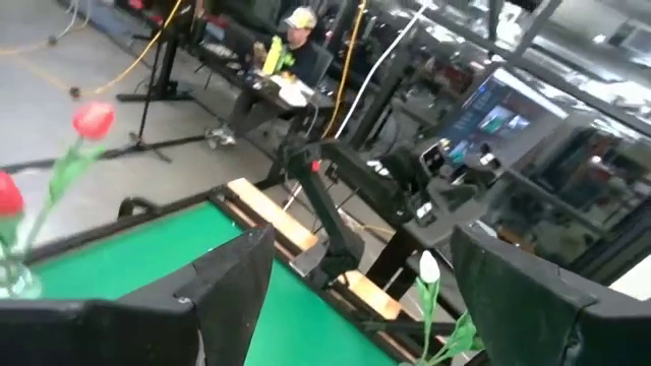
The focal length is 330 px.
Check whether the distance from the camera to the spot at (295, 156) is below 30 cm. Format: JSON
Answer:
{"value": false}
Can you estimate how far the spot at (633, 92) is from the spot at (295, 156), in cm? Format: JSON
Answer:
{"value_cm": 334.0}
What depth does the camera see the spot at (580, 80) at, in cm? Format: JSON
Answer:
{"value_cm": 278.3}
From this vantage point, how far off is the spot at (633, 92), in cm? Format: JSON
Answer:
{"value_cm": 268.3}
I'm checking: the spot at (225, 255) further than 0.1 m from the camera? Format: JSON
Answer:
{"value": false}
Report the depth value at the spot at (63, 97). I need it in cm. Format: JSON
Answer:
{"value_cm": 232.4}
